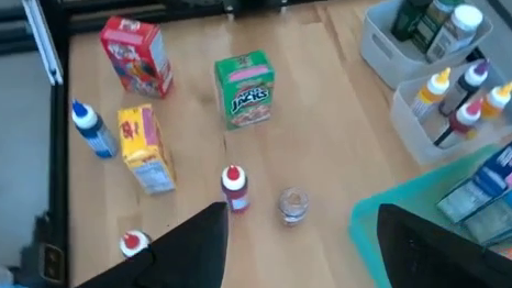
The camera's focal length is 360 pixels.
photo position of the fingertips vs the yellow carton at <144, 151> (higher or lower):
Lower.
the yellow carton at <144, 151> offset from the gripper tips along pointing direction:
29.2 centimeters.
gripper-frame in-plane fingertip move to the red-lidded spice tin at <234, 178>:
Left: 5.7 centimeters, then down: 11.8 centimeters.
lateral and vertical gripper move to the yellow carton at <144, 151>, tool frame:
Left: 15.9 centimeters, then down: 8.1 centimeters.
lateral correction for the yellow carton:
Left: 15.9 centimeters.
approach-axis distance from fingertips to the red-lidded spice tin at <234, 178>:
29.6 centimeters.
